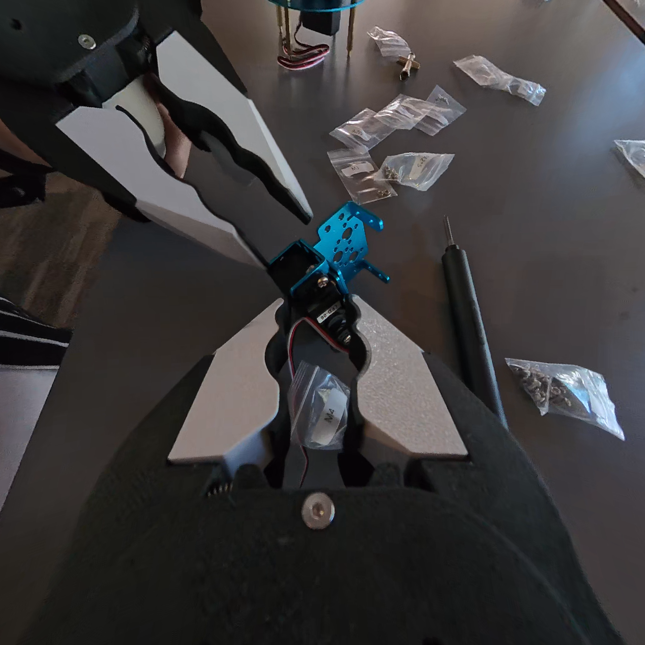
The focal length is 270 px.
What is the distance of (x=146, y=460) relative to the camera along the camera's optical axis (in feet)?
0.20

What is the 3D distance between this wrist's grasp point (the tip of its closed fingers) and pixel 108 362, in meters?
0.14

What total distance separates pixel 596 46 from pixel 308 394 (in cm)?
57.0

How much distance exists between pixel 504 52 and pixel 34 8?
18.14 inches

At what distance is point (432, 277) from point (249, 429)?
0.18 m

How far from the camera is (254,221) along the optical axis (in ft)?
0.71

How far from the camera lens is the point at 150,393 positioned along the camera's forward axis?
16.1 centimetres

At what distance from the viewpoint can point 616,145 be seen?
0.877 ft

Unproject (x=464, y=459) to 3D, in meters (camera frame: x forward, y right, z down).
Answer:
(0.063, 0.033, 0.032)

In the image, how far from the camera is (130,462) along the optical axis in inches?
2.44

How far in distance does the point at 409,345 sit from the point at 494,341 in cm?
11.8

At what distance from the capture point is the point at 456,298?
0.18 metres

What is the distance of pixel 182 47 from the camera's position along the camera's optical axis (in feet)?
0.41

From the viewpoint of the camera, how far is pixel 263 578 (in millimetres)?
42

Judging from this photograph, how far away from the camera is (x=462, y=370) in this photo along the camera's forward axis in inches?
6.76

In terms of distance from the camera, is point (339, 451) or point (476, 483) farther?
point (339, 451)

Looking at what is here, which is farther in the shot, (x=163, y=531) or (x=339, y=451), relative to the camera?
(x=339, y=451)

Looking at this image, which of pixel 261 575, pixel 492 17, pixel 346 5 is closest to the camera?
pixel 261 575

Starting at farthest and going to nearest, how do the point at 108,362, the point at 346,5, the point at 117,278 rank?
the point at 346,5 > the point at 117,278 > the point at 108,362

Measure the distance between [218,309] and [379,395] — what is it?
14.1 centimetres

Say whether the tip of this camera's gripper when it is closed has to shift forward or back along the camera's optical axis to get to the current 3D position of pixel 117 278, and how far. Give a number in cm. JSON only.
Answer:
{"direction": "forward", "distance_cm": 3.9}

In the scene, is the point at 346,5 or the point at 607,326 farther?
the point at 346,5

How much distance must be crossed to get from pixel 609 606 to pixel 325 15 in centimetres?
51.5

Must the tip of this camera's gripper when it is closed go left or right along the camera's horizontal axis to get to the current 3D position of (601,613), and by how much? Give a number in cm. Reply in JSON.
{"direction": "right", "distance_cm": 4.5}

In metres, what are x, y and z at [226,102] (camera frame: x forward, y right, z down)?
(0.133, -0.047, -0.108)

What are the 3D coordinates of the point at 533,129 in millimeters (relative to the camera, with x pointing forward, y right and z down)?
(275, 214, -196)

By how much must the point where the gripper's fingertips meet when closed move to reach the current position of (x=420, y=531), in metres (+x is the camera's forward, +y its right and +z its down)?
(-0.106, 0.019, 0.050)
